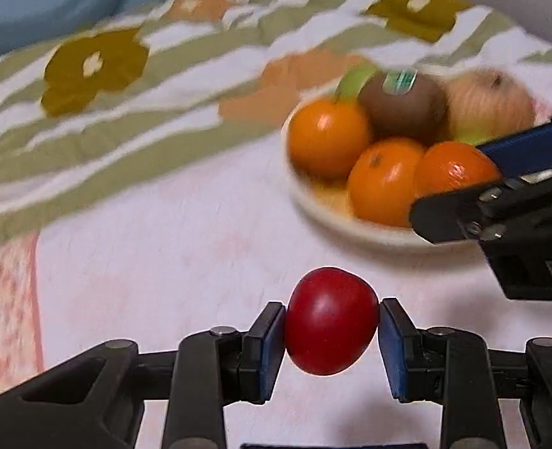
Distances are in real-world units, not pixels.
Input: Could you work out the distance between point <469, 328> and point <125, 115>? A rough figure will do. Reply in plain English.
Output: I get 71 centimeters.
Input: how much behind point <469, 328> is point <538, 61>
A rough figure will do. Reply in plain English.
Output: 41 centimeters, approximately.
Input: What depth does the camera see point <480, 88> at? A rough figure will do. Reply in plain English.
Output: 30 centimeters or so.
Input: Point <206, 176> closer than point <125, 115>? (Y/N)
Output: Y
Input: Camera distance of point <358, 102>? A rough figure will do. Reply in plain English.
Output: It's roughly 33 centimeters from the lens.
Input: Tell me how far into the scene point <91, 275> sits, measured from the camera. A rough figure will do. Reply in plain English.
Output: Depth: 34 centimeters.
